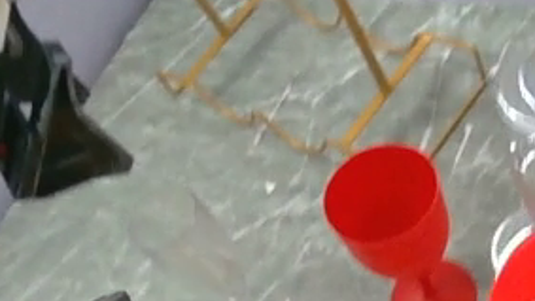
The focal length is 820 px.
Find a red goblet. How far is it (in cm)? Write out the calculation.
Pixel: (384, 190)
Opposite edges: (358, 258), (451, 226)
Apparent size = √((451 − 358)² + (258 − 226)²) = 98 px
True size ≈ 7.1 cm
Depth = focal length × true size ÷ apparent size = 820 × 7.1 ÷ 98 = 59.4 cm
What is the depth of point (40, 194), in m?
0.506
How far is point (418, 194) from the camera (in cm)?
60.8
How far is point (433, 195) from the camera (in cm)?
55.7
